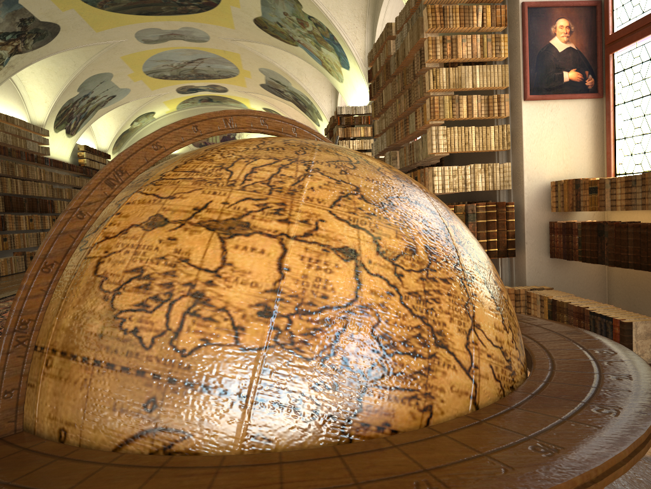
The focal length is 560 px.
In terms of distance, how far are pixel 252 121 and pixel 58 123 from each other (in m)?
23.4

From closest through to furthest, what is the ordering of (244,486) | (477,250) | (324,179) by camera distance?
(244,486), (324,179), (477,250)

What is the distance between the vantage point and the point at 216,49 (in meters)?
20.3

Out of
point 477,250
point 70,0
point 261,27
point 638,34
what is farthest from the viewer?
point 261,27

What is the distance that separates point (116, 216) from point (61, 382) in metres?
0.24

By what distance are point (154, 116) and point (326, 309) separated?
103ft

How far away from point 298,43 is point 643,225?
1382 centimetres

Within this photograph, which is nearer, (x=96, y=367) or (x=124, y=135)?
(x=96, y=367)

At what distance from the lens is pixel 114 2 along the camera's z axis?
15.7m

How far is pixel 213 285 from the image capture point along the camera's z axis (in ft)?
2.24

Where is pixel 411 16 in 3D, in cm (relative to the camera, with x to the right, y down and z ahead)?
(106, -296, 699)

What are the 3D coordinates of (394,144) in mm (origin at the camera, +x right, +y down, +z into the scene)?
(963, -1555, 7868)

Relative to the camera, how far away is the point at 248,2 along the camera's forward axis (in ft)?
49.5

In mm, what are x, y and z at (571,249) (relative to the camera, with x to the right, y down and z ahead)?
(2424, -64, 5560)

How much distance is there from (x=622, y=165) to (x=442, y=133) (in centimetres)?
183

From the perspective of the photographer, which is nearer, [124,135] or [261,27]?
[261,27]

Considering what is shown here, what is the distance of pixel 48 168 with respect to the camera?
71.2 feet

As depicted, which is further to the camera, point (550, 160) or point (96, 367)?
point (550, 160)

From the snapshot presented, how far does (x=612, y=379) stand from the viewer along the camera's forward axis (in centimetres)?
82

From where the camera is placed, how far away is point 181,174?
2.74 ft

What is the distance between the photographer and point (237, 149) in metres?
0.88

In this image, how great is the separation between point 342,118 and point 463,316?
520 inches

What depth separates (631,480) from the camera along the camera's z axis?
2504 mm
